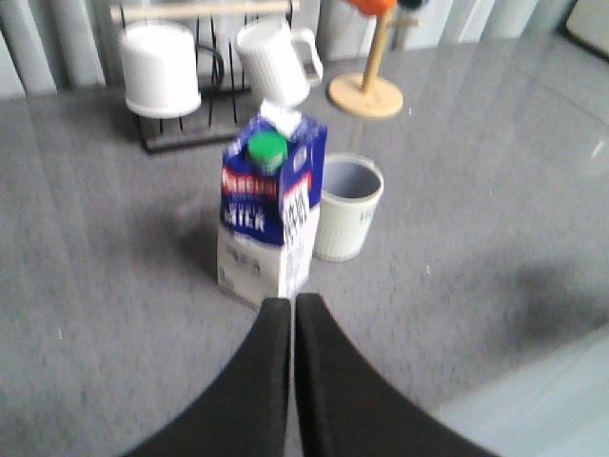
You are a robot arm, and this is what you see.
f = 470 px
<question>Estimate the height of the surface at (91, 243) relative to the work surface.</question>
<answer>0.00 m</answer>
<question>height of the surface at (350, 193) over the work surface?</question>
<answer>0.05 m</answer>
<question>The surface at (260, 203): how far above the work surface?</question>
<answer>0.14 m</answer>
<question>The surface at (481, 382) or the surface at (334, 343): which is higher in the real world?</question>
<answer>the surface at (334, 343)</answer>
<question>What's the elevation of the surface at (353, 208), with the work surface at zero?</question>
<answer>0.08 m</answer>
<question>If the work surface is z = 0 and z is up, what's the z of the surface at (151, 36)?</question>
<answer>0.15 m</answer>
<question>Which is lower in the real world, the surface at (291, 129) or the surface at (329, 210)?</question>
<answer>the surface at (329, 210)</answer>
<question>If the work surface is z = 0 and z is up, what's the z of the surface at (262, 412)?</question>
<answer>0.34 m</answer>
